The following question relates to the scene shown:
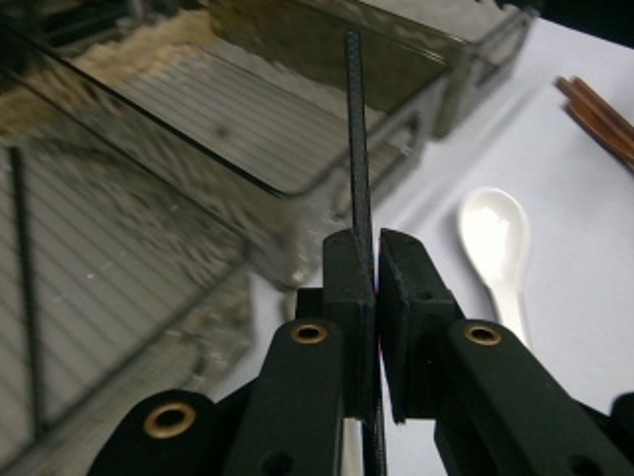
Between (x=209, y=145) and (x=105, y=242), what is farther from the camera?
(x=209, y=145)

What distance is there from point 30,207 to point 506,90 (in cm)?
38.3

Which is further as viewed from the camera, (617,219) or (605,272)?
(617,219)

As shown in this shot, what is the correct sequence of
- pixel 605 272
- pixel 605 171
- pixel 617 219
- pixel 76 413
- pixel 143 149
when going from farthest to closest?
pixel 605 171 > pixel 617 219 > pixel 605 272 > pixel 143 149 > pixel 76 413

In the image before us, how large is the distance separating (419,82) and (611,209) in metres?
0.163

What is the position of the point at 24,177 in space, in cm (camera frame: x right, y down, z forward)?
(-18.6, -3.9, 27.8)

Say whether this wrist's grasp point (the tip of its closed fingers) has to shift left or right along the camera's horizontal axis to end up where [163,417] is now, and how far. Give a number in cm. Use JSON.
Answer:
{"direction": "left", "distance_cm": 3.4}

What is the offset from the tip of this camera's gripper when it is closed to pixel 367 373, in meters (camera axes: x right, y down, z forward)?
(-0.004, 0.018, -0.032)

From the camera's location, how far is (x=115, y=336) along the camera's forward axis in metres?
0.216

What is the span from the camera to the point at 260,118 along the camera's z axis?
1.095 ft

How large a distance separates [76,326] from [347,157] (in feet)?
0.520

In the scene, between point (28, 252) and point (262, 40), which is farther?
point (262, 40)

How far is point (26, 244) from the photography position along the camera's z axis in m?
0.246

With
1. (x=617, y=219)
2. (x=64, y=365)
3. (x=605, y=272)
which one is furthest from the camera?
(x=617, y=219)

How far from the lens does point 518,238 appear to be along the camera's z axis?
254 millimetres

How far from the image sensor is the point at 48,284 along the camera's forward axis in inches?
9.11

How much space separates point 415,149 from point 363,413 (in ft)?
0.749

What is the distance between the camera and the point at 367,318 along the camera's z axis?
0.260ft

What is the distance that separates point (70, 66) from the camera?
0.748 ft

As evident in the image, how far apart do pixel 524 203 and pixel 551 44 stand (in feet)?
0.837

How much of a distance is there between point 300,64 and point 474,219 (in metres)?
0.186

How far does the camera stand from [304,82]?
34.9cm

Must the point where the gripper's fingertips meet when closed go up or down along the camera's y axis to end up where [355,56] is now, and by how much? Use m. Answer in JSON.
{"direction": "up", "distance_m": 0.071}

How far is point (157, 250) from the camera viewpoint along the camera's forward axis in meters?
0.249

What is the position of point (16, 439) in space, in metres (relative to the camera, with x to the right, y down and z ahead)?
(-0.127, 0.085, 0.185)

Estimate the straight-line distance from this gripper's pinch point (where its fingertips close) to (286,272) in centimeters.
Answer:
11.6

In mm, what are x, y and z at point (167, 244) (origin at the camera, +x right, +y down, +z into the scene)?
(-82, 4, 240)
